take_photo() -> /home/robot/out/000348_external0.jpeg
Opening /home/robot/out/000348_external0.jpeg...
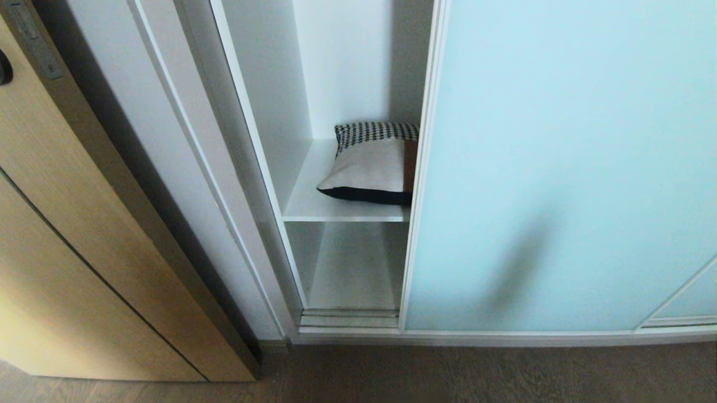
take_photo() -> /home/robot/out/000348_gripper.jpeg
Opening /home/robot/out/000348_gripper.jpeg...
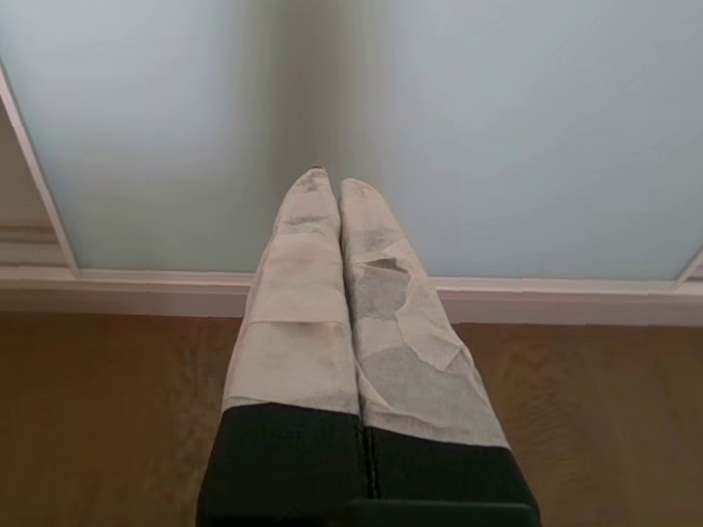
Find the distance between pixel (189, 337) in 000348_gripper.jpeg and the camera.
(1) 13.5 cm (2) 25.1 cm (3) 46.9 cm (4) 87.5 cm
4
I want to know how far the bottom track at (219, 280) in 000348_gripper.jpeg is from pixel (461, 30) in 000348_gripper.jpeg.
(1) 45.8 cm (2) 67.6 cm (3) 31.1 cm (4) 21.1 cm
1
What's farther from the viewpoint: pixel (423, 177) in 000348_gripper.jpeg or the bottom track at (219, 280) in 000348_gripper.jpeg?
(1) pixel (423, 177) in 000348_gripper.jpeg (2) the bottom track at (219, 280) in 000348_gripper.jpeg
2
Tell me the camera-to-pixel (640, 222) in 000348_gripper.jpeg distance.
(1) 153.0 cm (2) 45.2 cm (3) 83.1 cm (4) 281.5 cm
3
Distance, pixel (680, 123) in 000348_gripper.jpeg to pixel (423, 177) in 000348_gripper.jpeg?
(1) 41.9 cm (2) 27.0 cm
2
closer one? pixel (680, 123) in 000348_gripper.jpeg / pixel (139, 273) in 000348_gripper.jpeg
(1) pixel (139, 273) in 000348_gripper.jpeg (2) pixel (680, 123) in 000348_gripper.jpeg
2
